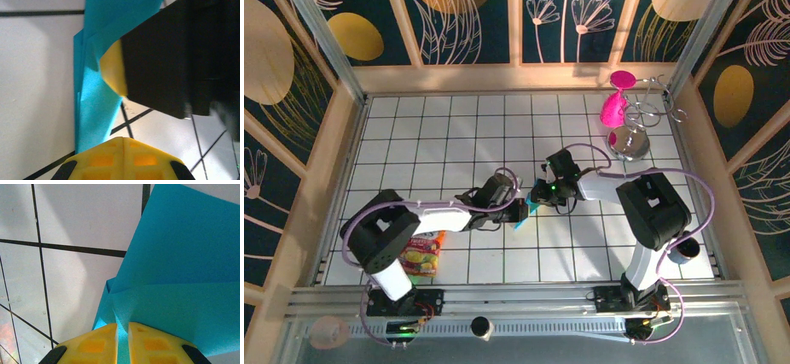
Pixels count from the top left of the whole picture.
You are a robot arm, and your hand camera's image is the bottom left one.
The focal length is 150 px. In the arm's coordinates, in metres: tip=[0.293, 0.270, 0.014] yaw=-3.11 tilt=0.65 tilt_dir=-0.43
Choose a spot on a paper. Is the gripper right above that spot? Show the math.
Paper: at (180, 277)
Spot straight below the gripper: (123, 330)
Error right in the picture ≈ 0.033 m
Error up in the picture ≈ 0.037 m
Picture right, in the arm's axes = (cos(yaw), sin(yaw)) = (cos(-3.11), sin(-3.11)) = (-1.000, -0.032)
Picture up, in the arm's axes = (-sin(yaw), cos(yaw)) = (0.032, -1.000)
Move = error right × picture right + error up × picture up = 0.033 × (-1.000, -0.032) + 0.037 × (0.032, -1.000) = (-0.032, -0.038) m
New position = tip + move = (0.293, 0.270) + (-0.032, -0.038) = (0.261, 0.232) m
Length of the move = √((-0.032)² + (-0.038)²) = 0.050 m
Lined up (within 0.02 m)? 0.050 ≥ 0.02, so no
